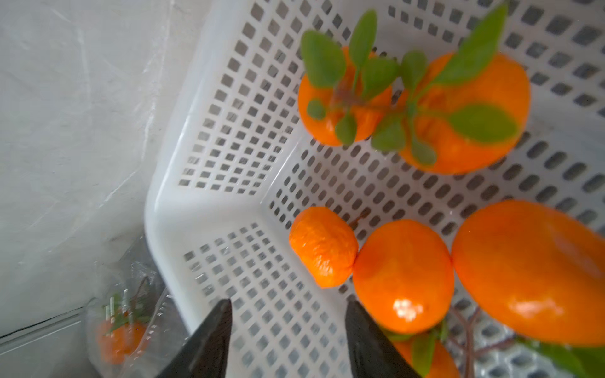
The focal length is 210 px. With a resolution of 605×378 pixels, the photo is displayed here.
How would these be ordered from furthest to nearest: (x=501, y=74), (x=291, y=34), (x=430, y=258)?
1. (x=291, y=34)
2. (x=430, y=258)
3. (x=501, y=74)

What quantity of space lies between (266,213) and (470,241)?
0.578 ft

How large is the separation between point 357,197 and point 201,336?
149 millimetres

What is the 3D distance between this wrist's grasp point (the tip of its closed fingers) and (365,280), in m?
0.06

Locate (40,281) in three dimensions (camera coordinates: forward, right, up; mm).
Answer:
(391, -465, -160)

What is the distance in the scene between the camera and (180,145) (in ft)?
0.47

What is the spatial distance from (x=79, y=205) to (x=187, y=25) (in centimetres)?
25.1

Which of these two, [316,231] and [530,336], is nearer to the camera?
[530,336]

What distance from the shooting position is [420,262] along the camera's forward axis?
0.369 feet

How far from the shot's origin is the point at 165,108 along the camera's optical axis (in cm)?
20.6

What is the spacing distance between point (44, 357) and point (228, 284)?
0.85 metres

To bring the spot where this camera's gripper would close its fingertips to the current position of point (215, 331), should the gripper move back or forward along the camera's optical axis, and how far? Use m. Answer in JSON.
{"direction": "back", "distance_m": 0.022}

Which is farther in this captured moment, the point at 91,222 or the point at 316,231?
the point at 91,222

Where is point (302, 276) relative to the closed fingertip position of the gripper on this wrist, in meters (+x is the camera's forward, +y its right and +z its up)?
(0.110, 0.010, -0.028)

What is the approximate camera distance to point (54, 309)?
557mm

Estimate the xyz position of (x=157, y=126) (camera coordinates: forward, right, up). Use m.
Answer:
(0.219, -0.138, 0.061)

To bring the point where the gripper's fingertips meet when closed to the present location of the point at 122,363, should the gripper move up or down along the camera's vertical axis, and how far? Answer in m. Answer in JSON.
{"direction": "down", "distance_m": 0.211}

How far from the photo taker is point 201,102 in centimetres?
13.4

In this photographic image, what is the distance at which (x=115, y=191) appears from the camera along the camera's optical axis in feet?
0.89

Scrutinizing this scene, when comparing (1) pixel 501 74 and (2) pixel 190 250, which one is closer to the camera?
(1) pixel 501 74

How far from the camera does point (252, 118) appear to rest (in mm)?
169

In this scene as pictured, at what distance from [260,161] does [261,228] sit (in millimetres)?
67

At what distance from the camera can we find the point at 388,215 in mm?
172

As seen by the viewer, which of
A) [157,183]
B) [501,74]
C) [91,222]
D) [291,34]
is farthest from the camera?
[91,222]

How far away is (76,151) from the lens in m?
0.20

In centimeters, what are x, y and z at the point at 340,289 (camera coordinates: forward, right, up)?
(19.7, 4.6, -8.6)

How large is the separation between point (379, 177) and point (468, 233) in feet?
0.24
